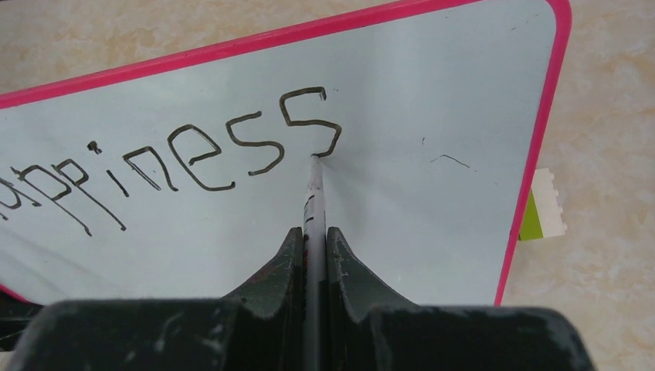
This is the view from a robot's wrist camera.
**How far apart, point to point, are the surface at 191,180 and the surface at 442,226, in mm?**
About 159 millimeters, straight-line.

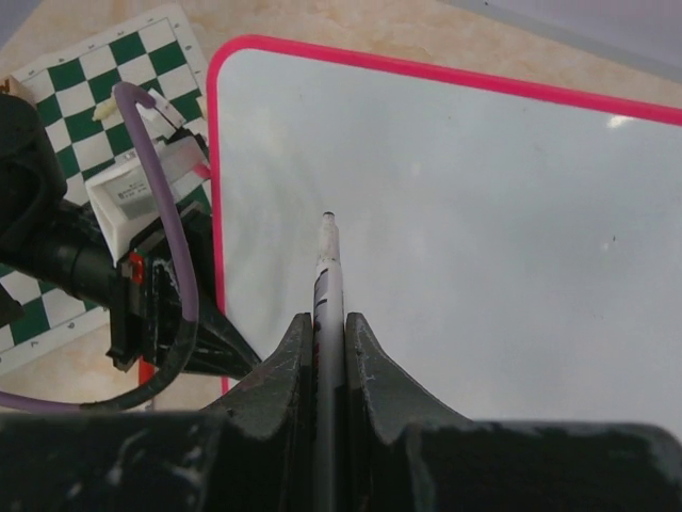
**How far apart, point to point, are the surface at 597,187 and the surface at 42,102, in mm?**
About 567 millimeters, straight-line.

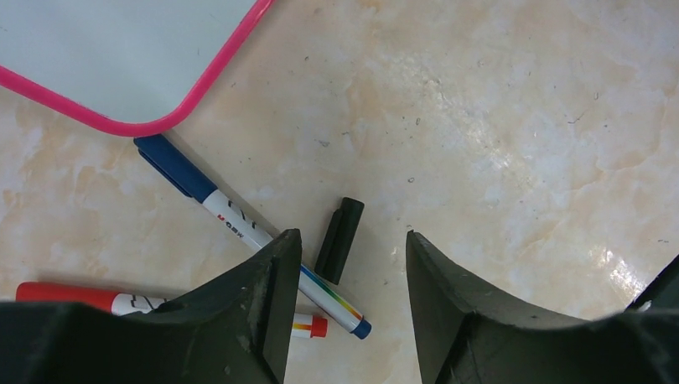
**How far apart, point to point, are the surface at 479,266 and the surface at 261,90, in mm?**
About 138 millimeters, straight-line.

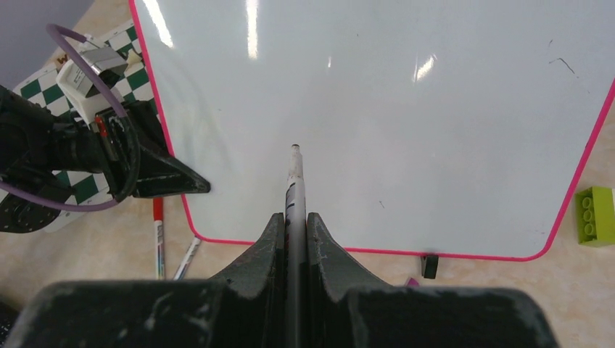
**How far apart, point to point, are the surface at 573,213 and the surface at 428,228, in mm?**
About 202 millimeters, straight-line.

